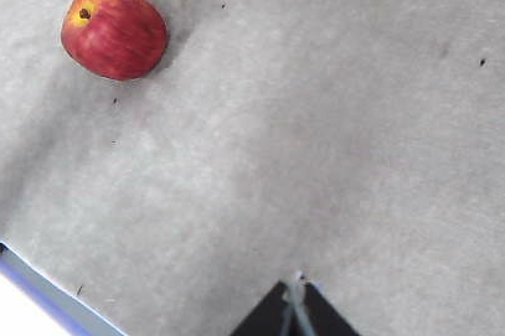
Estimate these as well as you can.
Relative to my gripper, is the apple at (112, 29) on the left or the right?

Left.

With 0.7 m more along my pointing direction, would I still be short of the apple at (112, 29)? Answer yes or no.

No.

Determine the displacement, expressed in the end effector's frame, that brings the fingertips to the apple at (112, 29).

Left: 0.137 m, up: 0.031 m, forward: 0.310 m.

